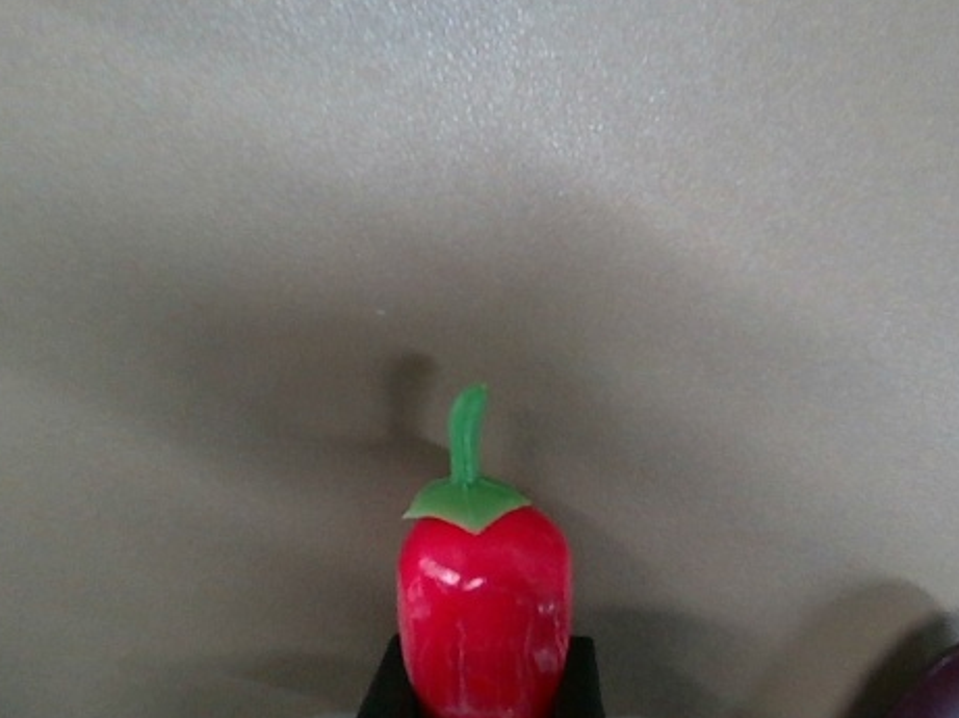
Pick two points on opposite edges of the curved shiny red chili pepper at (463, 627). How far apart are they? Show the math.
Actual size ≈ 2.8 cm
Edges: (400, 627), (568, 627)
Apparent size = 568 − 400 = 168 px
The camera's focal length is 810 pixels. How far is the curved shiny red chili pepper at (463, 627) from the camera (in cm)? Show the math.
Distance = focal length × actual size / apparent size = 810 × 2.8 / 168 = 13.5 cm
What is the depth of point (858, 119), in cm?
13.9
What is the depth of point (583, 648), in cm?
15.5
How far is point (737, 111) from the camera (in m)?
0.14
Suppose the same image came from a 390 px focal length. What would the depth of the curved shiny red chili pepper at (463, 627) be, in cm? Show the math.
Distance = focal length × actual size / apparent size = 390 × 2.8 / 168 = 6.5 cm
